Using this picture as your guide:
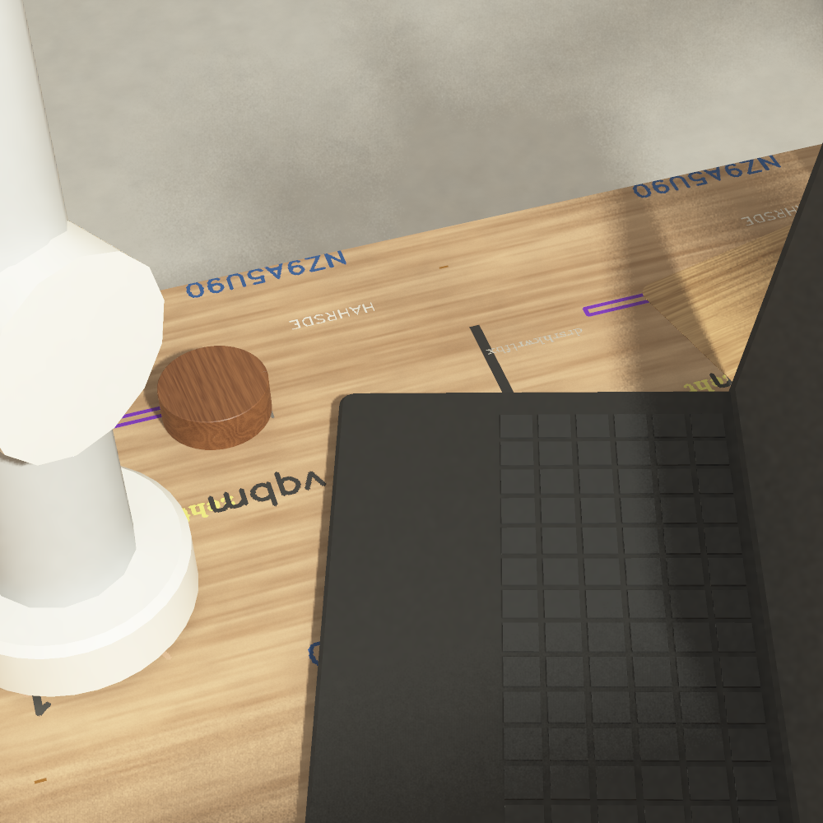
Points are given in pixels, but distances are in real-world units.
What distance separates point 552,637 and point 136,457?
0.242m

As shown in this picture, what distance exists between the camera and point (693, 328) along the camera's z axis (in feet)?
3.092

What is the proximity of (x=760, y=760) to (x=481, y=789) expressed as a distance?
0.117 meters

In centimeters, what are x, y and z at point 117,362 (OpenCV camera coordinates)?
(-11.6, -1.9, 69.2)

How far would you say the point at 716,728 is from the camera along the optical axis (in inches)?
29.26

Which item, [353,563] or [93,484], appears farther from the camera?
[353,563]

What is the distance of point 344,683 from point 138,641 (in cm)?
9.3

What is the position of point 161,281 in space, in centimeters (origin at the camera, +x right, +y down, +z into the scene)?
(-31.5, -16.4, 221.6)

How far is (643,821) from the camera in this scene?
0.713 metres

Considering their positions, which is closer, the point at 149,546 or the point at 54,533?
the point at 54,533

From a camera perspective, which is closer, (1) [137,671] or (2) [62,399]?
(2) [62,399]

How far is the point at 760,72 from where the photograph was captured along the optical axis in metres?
2.502

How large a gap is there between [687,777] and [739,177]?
431 mm

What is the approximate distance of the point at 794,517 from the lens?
0.757 meters

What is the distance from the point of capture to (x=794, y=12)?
8.562 ft

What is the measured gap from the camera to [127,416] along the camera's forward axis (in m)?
0.910

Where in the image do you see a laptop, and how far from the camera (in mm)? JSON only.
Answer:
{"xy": [583, 594], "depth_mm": 799}

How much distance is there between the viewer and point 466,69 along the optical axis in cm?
253.3
